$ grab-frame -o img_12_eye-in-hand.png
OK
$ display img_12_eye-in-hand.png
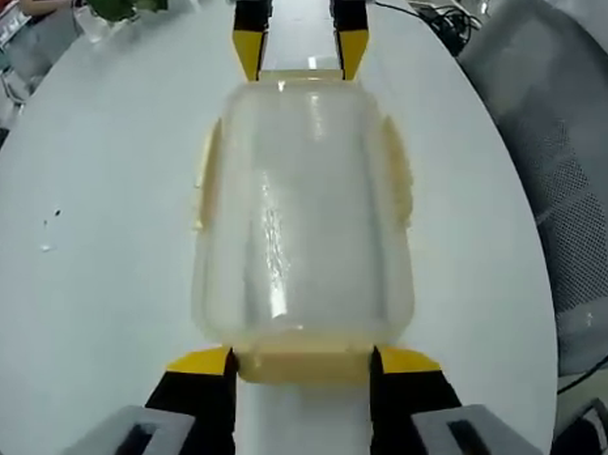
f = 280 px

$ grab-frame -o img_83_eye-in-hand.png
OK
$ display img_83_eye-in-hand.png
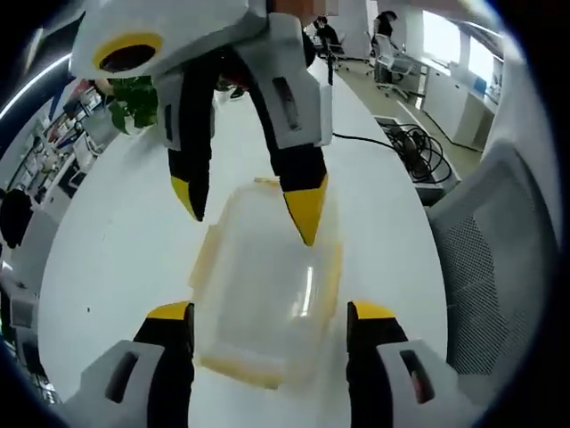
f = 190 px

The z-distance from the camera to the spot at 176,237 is 264 millimeters.
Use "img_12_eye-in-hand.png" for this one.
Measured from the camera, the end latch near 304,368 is 109 millimeters away.
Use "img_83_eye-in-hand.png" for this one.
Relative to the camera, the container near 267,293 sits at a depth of 202 millimeters.
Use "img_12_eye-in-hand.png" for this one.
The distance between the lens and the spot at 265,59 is 345 millimeters.
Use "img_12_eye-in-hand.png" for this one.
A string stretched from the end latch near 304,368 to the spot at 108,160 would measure 381 millimeters.
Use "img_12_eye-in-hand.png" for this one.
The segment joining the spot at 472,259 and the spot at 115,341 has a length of 354 millimeters.
